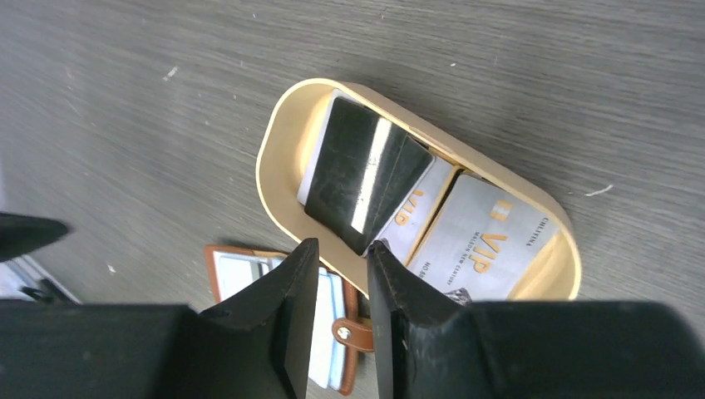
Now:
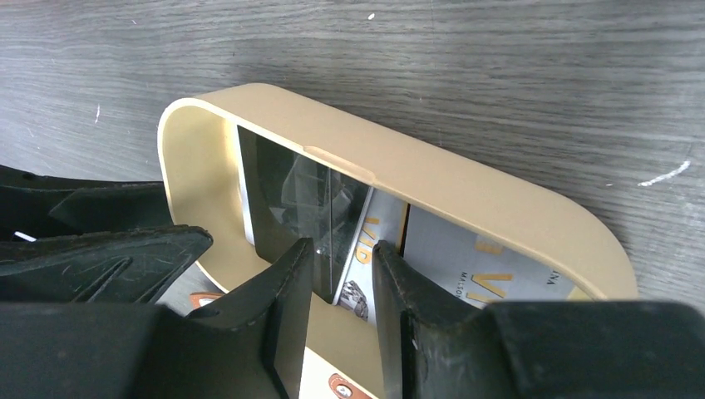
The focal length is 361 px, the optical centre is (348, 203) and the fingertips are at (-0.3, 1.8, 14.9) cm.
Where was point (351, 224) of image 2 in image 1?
[402, 192]
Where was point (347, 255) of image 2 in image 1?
[389, 217]
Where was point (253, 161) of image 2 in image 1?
[333, 135]
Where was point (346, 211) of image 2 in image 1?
[402, 182]
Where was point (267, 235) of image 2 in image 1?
[318, 198]
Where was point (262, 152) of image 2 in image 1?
[346, 131]
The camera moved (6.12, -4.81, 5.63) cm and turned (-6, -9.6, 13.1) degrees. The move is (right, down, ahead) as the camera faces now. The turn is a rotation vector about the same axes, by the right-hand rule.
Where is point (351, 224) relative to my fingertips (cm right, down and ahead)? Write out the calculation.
Same point in image 1: (402, 192)
Lens distortion: small
Corrected for the turn = (402, 192) rotated by (6, 9.6, -13.1) degrees = (458, 133)
Shift in x = 458 - 351 = 107 px
Pixels from centre = 458 - 348 = 110 px
Depth = (focal length × move right - pixels from centre × move ahead) / shift = (361 × 6.12 - 110 × 5.63) / 107 = (2209.32 - 619.3) / 107 = 1590.02 / 107 = 14.9 cm
Right of the camera = (x - centre x) × depth / focal length = (351 - 348) × 14.9 / 361 = 0.1 cm
Down from the camera = (y - centre y) × depth / focal length = (224 - 203) × 14.9 / 361 = 0.9 cm
Offset = (right, down, depth) - fingertips = (0.1, 0.9, 14.9) - (-0.3, 1.8, 14.9) = (0.4, -0.9, 0.0) cm
Between the fingers? maybe
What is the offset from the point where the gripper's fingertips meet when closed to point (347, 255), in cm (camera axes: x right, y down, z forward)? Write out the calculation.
Same point in image 1: (389, 217)
Lens distortion: small
Corrected for the turn = (389, 217) rotated by (6, 9.6, -13.1) degrees = (450, 162)
Shift in x = 450 - 347 = 103 px
Pixels from centre = 450 - 348 = 102 px
Depth = (focal length × move right - pixels from centre × move ahead) / shift = (361 × 6.12 - 102 × 5.63) / 103 = (2209.32 - 574.26) / 103 = 1635.06 / 103 = 15.9 cm
Right of the camera = (x - centre x) × depth / focal length = (347 - 348) × 15.9 / 361 = 0.0 cm
Down from the camera = (y - centre y) × depth / focal length = (255 - 203) × 15.9 / 361 = 2.3 cm
Offset = (right, down, depth) - fingertips = (0.0, 2.3, 15.9) - (-0.3, 1.8, 14.9) = (0.3, 0.5, 1.0) cm
Between the fingers? maybe
